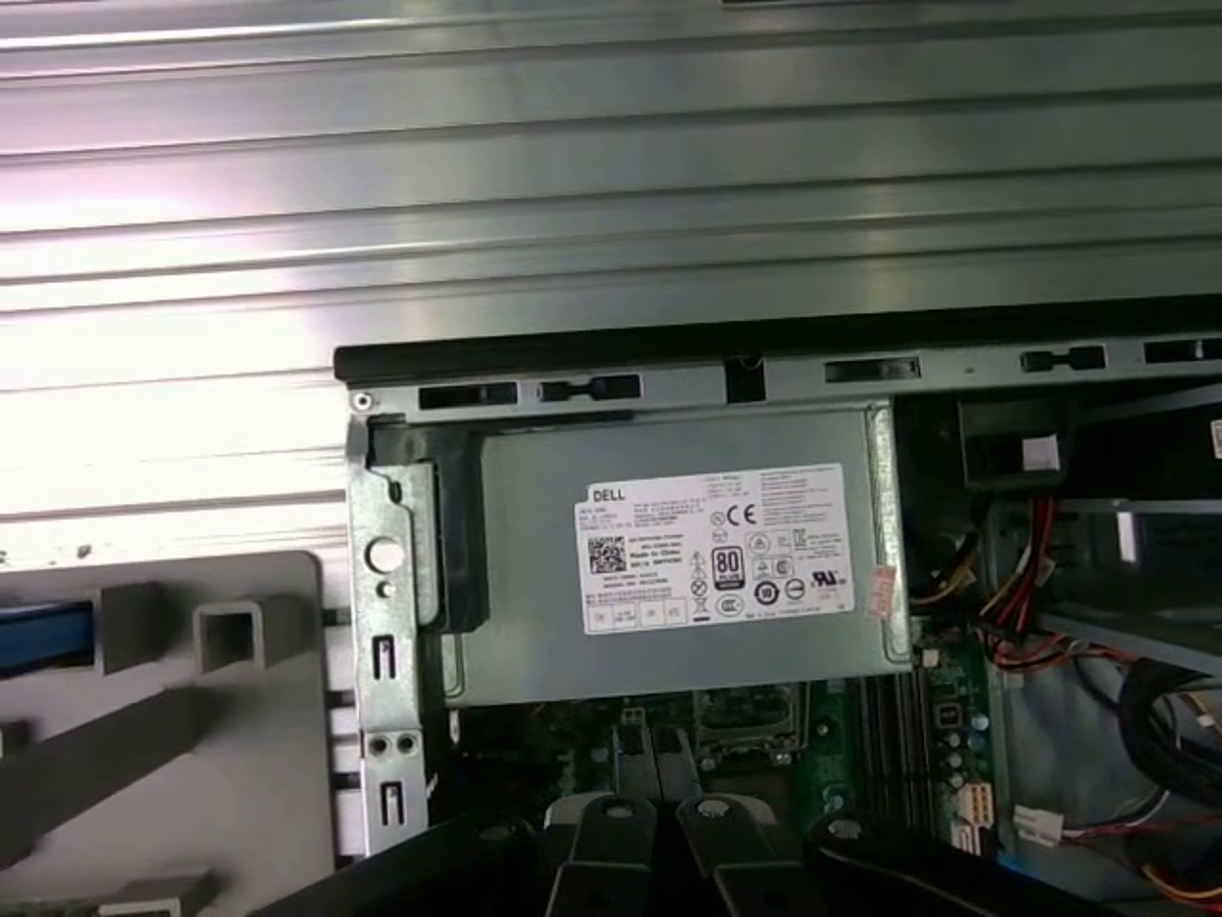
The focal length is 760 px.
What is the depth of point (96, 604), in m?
0.32
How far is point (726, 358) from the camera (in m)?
0.21
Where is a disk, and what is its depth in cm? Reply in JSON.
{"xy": [39, 637], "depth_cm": 29.6}
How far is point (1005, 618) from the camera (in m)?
0.32
